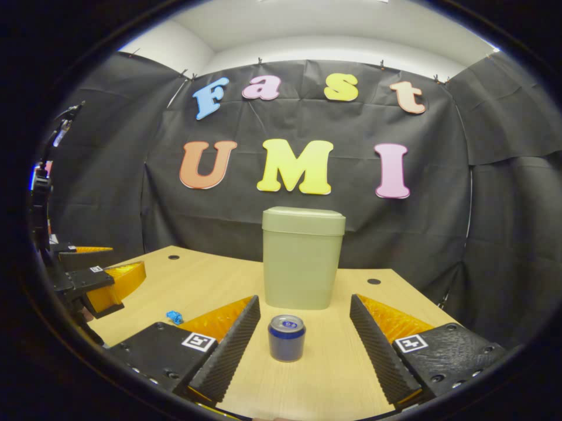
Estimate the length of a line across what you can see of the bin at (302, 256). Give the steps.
Physical size ≈ 18.5 cm
Edge pixels: (262, 256), (338, 262)
Size in pixels = √((338 − 262)² + (262 − 256)²) = 76 px
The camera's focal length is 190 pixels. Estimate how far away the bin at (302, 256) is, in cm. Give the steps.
Depth = focal length × physical size / size in pixels = 190 × 18.5 / 76 = 46.2 cm
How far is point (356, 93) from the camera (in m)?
0.814
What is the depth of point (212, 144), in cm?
83.6
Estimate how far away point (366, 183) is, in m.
0.819
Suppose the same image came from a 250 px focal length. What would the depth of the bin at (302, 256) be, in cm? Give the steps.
Depth = focal length × physical size / size in pixels = 250 × 18.5 / 76 = 60.9 cm
